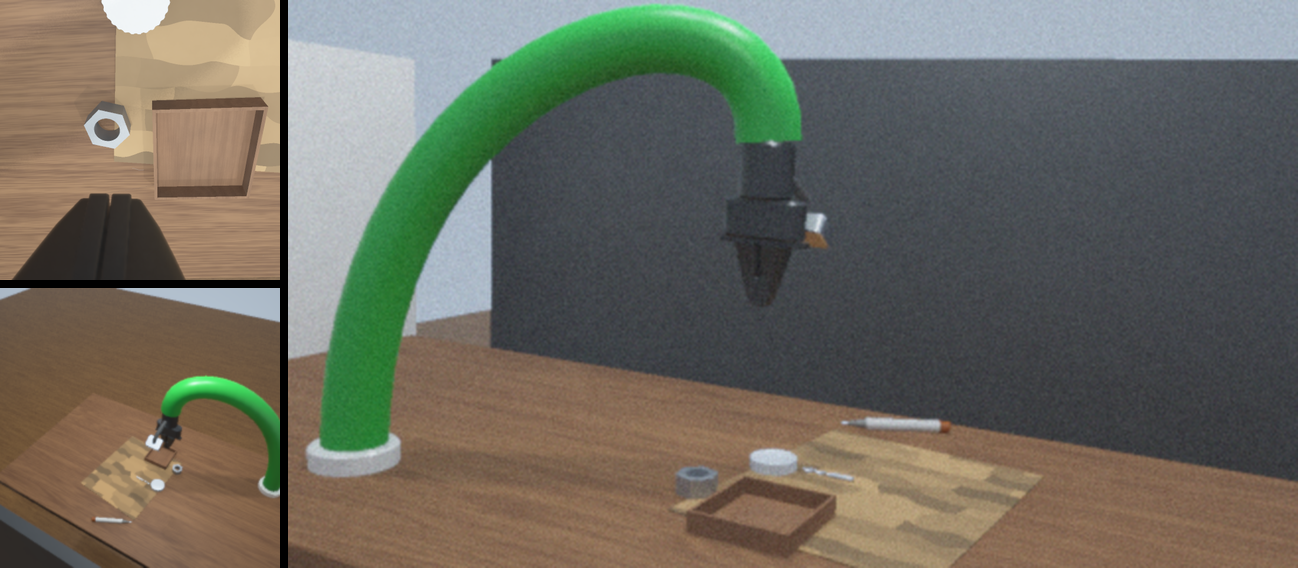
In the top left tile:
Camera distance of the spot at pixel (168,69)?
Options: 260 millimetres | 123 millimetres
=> 260 millimetres
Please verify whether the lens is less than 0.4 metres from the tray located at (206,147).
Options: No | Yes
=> Yes
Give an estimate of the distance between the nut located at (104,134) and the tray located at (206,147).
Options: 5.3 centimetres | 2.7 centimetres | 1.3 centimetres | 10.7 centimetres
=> 10.7 centimetres
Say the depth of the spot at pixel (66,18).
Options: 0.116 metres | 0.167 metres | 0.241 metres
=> 0.241 metres
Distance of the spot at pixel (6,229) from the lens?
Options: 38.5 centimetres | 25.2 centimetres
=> 38.5 centimetres
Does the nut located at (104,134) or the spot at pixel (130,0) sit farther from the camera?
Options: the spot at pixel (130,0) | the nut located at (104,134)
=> the nut located at (104,134)
